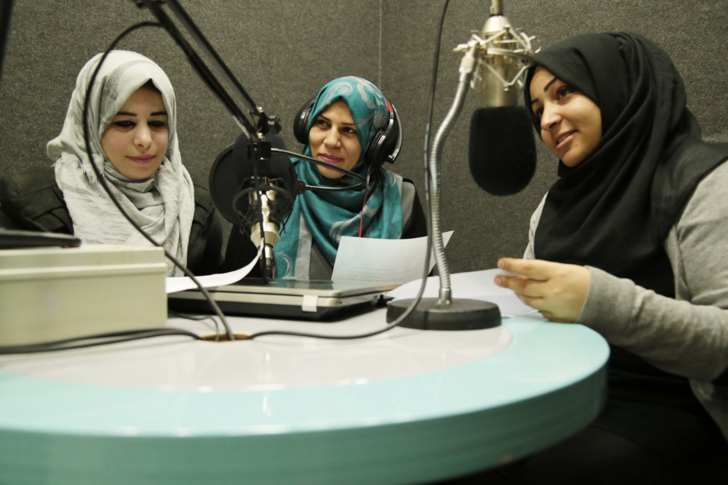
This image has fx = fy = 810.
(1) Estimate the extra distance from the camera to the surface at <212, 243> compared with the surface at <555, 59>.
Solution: 0.6 m.
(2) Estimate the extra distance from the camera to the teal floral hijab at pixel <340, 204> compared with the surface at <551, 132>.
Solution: 0.5 m.
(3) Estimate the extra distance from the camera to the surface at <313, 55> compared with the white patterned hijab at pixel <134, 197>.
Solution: 0.4 m.
